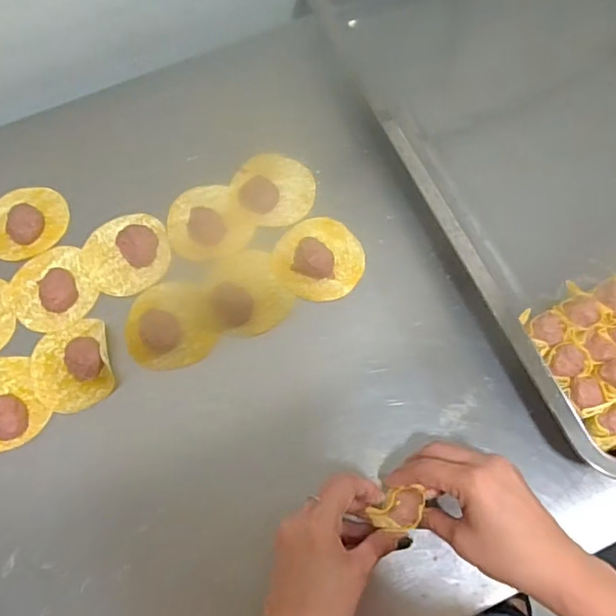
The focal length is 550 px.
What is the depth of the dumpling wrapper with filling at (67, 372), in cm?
47.9
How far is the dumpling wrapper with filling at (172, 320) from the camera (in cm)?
49.1
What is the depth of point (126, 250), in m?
0.51
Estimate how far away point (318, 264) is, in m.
0.50
